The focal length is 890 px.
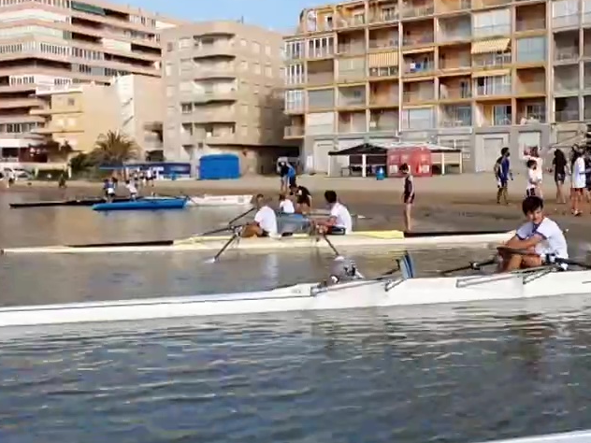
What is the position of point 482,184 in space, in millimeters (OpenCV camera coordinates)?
(9601, -1901, 45244)

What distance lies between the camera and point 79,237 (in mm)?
24567

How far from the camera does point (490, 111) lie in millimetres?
69627

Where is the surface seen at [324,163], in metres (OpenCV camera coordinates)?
(2.64, -5.16, 78.63)

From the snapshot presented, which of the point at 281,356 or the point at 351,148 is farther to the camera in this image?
the point at 351,148

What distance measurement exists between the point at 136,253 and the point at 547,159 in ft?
164

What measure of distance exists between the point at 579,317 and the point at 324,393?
466 centimetres

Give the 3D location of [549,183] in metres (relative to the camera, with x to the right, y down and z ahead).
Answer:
(12.54, -1.87, 43.21)

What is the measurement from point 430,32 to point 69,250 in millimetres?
58095

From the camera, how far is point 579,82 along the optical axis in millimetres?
63831

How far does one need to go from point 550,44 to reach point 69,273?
55.6 metres

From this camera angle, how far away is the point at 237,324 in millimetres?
11295

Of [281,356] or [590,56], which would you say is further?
[590,56]

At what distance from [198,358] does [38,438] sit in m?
2.64

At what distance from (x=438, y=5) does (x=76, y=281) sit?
199ft

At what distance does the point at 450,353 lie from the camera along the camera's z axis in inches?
378

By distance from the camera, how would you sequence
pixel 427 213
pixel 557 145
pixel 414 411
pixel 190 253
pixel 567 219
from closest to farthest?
pixel 414 411 → pixel 190 253 → pixel 567 219 → pixel 427 213 → pixel 557 145

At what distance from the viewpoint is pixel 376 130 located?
249 feet

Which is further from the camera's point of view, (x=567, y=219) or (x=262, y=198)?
(x=262, y=198)

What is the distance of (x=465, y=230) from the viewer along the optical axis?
24.0m

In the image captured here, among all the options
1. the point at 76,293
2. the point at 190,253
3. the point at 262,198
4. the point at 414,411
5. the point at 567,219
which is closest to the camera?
the point at 414,411

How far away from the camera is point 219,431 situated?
23.7ft

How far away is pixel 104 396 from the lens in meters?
8.36
